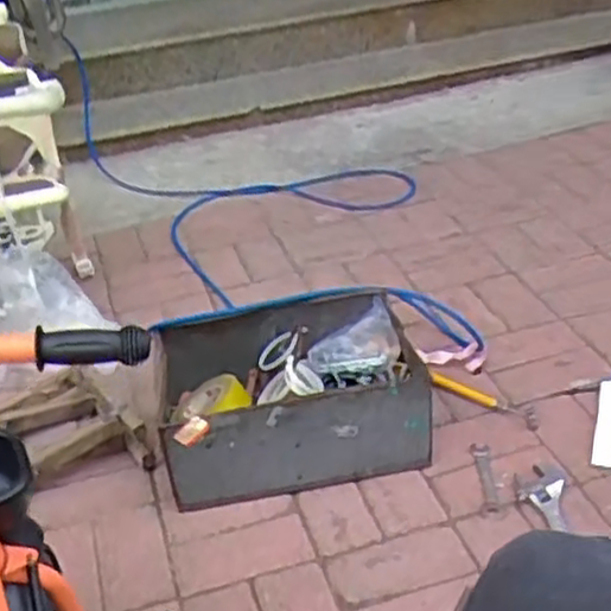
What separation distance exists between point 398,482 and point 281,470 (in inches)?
7.02

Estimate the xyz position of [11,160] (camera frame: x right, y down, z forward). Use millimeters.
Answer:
(-568, -276, 1717)

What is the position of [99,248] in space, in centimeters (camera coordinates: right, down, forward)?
(-44.4, -12.0, 189.9)

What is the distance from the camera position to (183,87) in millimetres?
2418

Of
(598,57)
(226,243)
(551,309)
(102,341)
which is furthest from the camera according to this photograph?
(598,57)

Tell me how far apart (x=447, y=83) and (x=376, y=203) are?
74.3cm

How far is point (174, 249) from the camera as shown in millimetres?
1901

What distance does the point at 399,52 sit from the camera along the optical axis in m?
2.466

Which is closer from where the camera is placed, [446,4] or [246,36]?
[246,36]

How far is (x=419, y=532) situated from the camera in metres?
1.210

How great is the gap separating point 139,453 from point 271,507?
249 mm

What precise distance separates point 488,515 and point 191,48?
153.5cm

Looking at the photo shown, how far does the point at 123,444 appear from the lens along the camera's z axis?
140.3 cm

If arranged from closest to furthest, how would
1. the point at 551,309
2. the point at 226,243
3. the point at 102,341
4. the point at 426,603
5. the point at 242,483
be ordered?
the point at 102,341
the point at 426,603
the point at 242,483
the point at 551,309
the point at 226,243

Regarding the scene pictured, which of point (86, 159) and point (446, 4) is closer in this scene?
point (86, 159)

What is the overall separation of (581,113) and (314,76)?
70.9cm

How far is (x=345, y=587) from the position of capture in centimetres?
113.9

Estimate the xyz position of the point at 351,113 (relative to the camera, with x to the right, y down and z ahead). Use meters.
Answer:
(0.120, -0.496, 2.354)

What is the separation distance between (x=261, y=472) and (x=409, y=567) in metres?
0.256

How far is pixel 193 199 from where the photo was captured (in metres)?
2.064

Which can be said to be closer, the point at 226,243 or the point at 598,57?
the point at 226,243

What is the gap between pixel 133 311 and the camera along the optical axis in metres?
1.687

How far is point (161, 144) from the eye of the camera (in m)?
2.186
